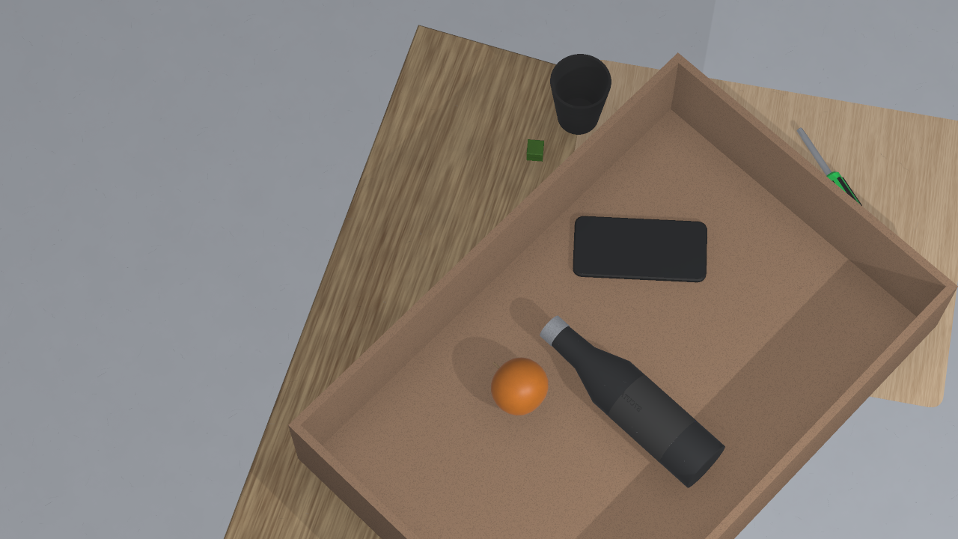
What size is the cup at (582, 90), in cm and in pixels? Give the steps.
Physical size ≈ 9.0 cm
Endpoints: (575, 55), (591, 130)
Size in the image = sqrt((591 - 575)^2 + (130 - 55)^2) = 77 px
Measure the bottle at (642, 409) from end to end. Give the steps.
Physical size ≈ 23.7 cm
Endpoints: (546, 324), (708, 468)
Size in the image = sqrt((708 - 546)^2 + (468 - 324)^2) = 217 px
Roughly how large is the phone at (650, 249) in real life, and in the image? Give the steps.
Physical size ≈ 14.9 cm
Endpoints: (573, 246), (706, 252)
Size in the image = sqrt((706 - 573)^2 + (252 - 246)^2) = 133 px
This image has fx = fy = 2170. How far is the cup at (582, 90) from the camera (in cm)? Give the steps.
Distance from the camera = focal length * physical size / size in the image = 2170 * 9.0 / 77 = 253.6 cm
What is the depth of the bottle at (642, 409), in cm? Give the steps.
Distance from the camera = focal length * physical size / size in the image = 2170 * 23.7 / 217 = 237.0 cm
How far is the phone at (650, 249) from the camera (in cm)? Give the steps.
Distance from the camera = focal length * physical size / size in the image = 2170 * 14.9 / 133 = 243.1 cm
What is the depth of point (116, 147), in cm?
332.2
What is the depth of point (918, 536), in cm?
308.6
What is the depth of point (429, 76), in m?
2.526
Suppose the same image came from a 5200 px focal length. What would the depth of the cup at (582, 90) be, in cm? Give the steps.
Distance from the camera = focal length * physical size / size in the image = 5200 * 9.0 / 77 = 607.8 cm
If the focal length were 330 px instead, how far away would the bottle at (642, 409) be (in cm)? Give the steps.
Distance from the camera = focal length * physical size / size in the image = 330 * 23.7 / 217 = 36.0 cm
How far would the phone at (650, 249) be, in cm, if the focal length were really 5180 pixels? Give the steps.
Distance from the camera = focal length * physical size / size in the image = 5180 * 14.9 / 133 = 580.3 cm
